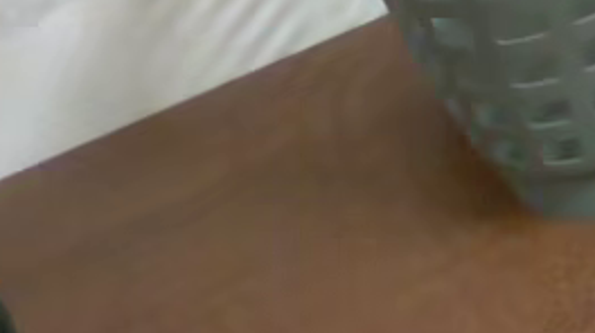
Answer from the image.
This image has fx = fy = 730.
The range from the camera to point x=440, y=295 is 344 millimeters.
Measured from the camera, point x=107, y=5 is 592 millimeters away.
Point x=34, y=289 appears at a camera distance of 501 millimeters.
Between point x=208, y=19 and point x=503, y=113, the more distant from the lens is point x=208, y=19.
